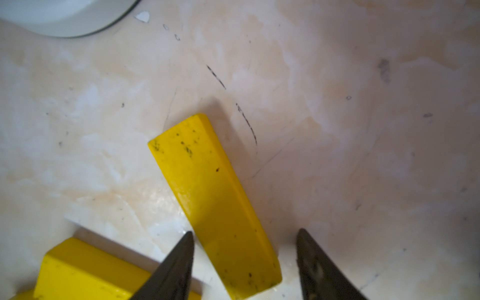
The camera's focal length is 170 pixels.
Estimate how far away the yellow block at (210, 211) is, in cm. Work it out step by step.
Physical size ≈ 3.2 cm
Edge pixels: (190, 222), (245, 194)
Size in pixels = √((245 − 190)² + (222 − 194)²) = 62 px
Distance from the camera = focal length × physical size / size in pixels = 170 × 3.2 / 62 = 8.8 cm
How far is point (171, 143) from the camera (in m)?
0.09
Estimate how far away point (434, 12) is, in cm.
8.7
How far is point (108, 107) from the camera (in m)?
0.10
